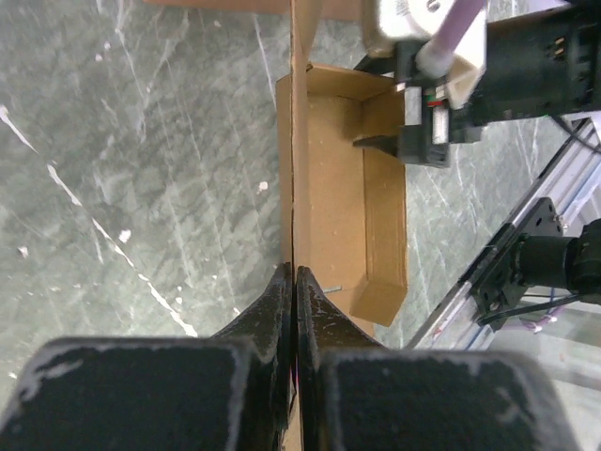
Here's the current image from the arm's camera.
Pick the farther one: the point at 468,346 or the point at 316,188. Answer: The point at 468,346
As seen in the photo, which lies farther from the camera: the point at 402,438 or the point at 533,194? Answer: The point at 533,194
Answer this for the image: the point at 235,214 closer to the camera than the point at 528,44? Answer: No
